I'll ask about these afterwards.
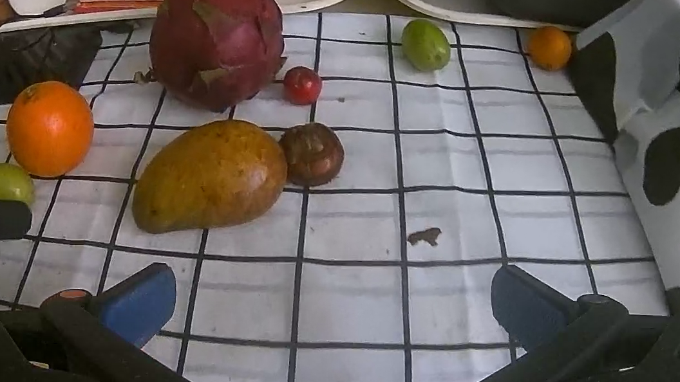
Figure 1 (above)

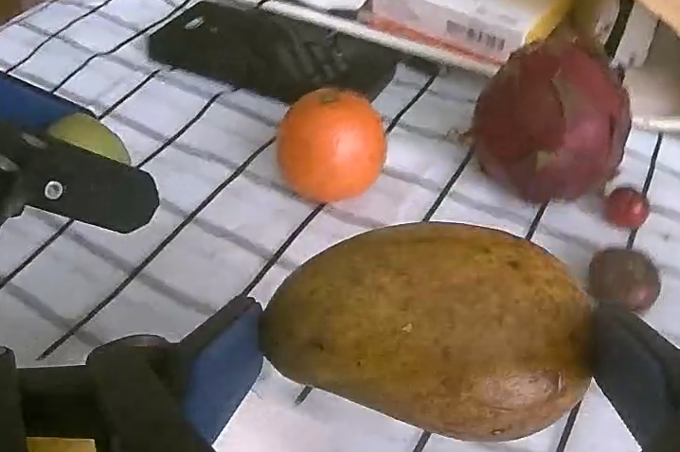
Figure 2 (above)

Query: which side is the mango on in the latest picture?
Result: right
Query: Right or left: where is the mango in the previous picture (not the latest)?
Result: left
